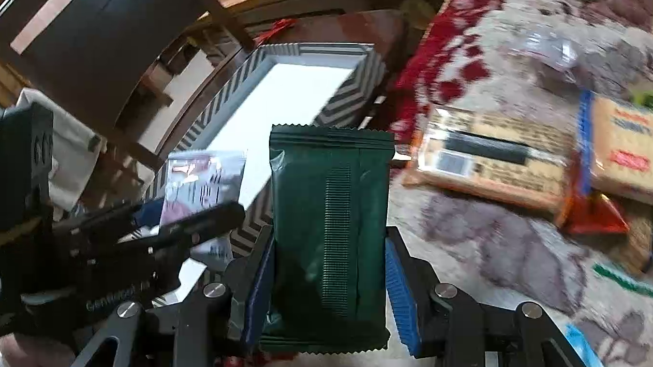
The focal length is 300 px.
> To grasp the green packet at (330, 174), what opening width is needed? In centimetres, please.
4.3 cm
